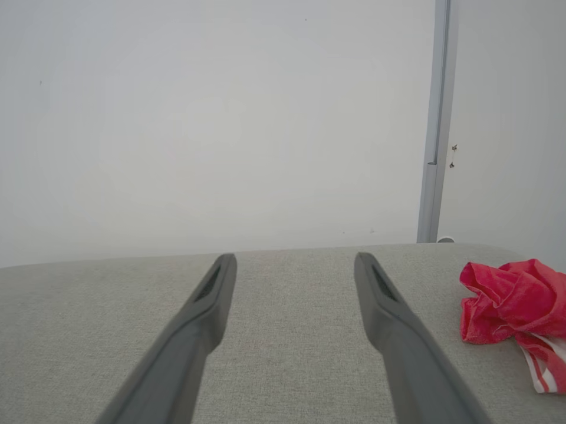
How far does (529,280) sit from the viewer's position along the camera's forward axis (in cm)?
25.2

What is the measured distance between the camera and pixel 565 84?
51.1 centimetres

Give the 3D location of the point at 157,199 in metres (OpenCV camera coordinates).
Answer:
(-0.276, -0.026, 0.647)

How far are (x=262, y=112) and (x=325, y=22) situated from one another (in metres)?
0.19

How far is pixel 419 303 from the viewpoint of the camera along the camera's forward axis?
31.9cm

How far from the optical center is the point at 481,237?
654 mm

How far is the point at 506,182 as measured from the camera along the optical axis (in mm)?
599

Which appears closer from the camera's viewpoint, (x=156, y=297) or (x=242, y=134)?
(x=156, y=297)

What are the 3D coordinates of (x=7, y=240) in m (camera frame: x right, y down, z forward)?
(-0.662, 0.069, 0.691)

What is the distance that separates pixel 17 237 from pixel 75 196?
0.658ft

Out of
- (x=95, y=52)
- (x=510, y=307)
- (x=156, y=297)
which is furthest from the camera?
(x=95, y=52)

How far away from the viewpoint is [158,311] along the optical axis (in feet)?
1.16

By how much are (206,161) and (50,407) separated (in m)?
0.45

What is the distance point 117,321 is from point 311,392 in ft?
0.80

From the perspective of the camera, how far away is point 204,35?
0.51 metres

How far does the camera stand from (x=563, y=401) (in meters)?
0.21

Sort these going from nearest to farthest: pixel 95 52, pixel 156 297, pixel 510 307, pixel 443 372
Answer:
1. pixel 443 372
2. pixel 510 307
3. pixel 156 297
4. pixel 95 52

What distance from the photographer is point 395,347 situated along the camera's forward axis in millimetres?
71

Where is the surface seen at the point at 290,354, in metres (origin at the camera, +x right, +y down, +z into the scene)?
(0.007, 0.136, 0.277)

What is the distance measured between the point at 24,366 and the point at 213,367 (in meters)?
0.21

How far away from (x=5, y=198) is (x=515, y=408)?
3.097 ft

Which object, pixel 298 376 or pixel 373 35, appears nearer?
pixel 298 376

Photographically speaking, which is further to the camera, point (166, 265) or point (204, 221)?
point (204, 221)
